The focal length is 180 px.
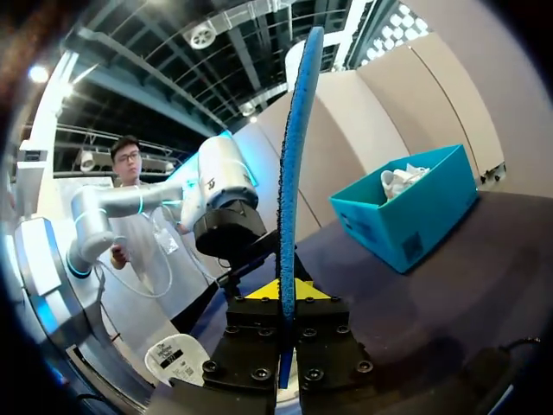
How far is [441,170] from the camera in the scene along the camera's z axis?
25.0 centimetres

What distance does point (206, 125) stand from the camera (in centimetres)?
561.1

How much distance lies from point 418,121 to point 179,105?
5981 mm

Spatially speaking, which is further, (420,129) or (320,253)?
(420,129)

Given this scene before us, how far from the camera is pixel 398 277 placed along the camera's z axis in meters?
0.27

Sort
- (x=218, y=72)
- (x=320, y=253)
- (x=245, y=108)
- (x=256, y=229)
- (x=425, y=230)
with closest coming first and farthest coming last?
(x=256, y=229)
(x=425, y=230)
(x=320, y=253)
(x=218, y=72)
(x=245, y=108)

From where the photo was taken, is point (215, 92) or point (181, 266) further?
point (215, 92)

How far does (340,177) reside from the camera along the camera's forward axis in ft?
5.36

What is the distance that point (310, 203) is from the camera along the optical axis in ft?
6.21

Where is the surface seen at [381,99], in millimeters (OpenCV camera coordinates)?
(1042, -1267, 1561)

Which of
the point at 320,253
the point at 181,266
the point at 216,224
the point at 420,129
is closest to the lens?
the point at 216,224

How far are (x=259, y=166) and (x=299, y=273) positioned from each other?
177.5 cm

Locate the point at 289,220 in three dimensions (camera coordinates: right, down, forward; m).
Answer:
(0.000, 0.003, 0.078)

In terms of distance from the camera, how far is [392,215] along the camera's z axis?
259mm

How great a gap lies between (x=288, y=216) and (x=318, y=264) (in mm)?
483

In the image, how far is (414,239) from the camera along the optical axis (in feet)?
0.87

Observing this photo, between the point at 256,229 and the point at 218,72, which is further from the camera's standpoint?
the point at 218,72

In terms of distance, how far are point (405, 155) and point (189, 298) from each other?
226.8 cm

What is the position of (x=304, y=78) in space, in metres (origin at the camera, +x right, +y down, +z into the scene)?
(0.007, -0.056, 0.061)

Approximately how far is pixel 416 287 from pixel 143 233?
98.9cm

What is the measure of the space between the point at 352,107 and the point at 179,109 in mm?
5254

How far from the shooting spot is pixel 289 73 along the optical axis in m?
4.18

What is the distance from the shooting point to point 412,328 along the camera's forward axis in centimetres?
16.3
